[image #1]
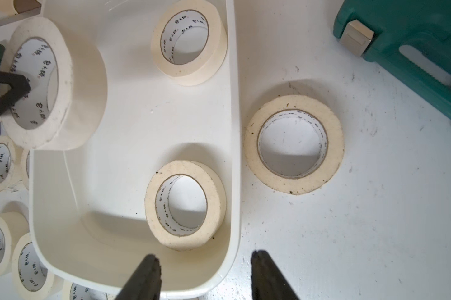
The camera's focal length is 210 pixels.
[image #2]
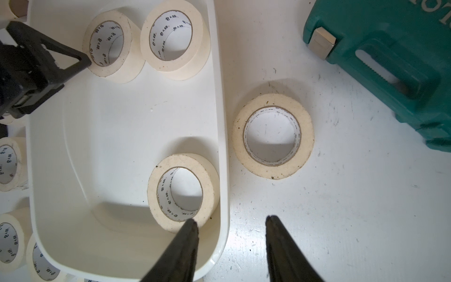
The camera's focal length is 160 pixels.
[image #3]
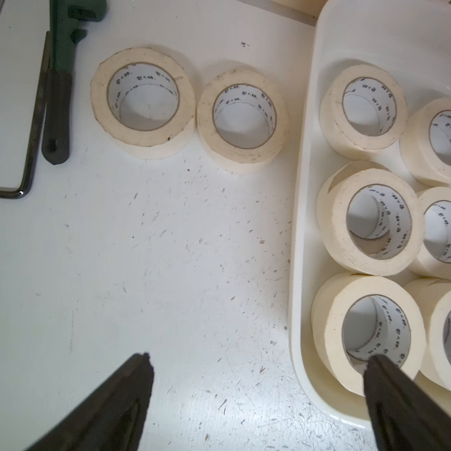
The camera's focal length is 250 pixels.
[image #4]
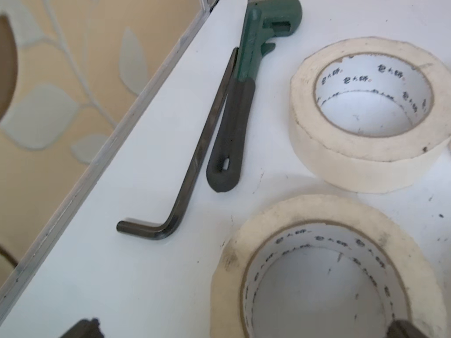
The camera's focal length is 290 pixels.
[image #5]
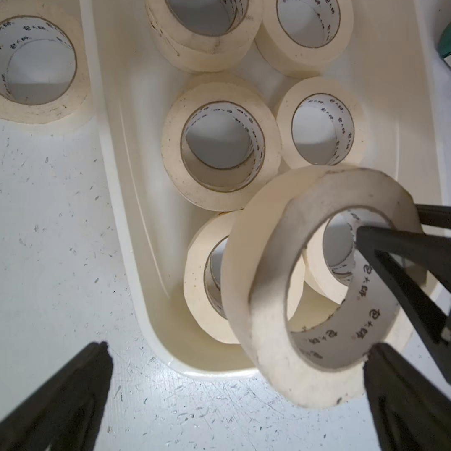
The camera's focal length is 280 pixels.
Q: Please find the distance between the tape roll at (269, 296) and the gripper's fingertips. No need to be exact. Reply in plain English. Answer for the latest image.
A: Roughly 4cm.
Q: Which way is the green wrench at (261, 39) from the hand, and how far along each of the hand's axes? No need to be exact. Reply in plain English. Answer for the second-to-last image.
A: It needs 2cm to the right, 6cm up and 25cm forward.
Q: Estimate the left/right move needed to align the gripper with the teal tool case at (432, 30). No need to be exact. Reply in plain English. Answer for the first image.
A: Approximately 23cm to the right.
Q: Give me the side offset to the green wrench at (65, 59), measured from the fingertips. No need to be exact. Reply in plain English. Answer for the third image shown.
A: Just about 24cm to the left.
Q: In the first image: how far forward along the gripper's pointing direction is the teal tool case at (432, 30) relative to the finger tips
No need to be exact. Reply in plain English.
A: 18cm.
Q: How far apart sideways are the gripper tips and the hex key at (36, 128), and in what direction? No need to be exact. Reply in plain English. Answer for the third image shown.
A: Estimate: 27cm to the left.
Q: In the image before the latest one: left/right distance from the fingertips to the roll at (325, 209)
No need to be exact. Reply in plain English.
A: It's 5cm to the right.
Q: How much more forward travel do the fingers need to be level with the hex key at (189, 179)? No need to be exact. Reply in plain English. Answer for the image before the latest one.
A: 14cm from the fingertips.
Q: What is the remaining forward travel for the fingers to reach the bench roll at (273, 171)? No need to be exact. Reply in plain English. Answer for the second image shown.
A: About 12cm along the axis.
